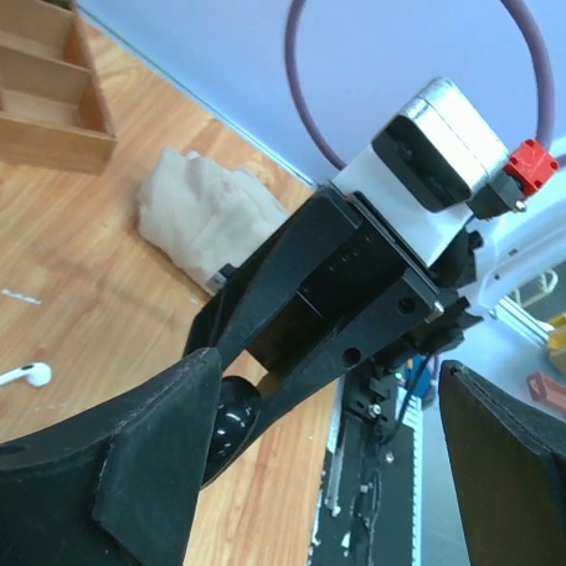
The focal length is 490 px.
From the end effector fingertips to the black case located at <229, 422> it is 5.0 centimeters.
